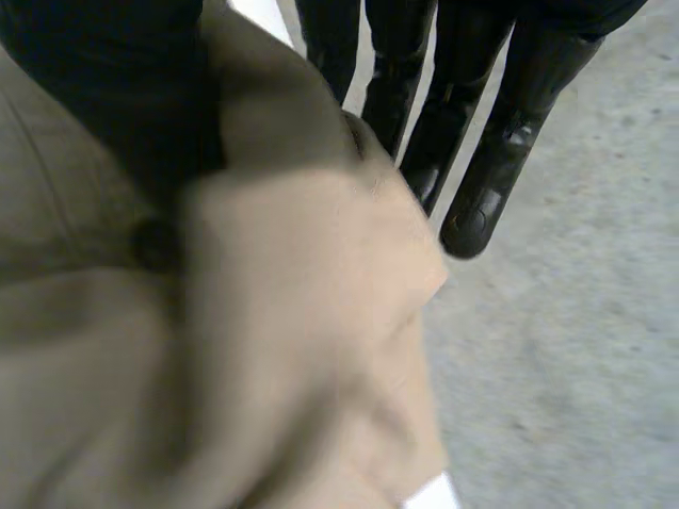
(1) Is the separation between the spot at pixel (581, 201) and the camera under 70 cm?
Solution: Yep.
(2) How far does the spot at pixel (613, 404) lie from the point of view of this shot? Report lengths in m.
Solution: Approx. 0.484 m.
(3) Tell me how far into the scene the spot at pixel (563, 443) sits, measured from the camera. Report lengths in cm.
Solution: Approx. 50.2 cm.
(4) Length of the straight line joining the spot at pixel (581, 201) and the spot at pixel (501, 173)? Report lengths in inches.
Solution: Approx. 18.2 in.
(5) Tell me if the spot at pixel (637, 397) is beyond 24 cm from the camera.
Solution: Yep.
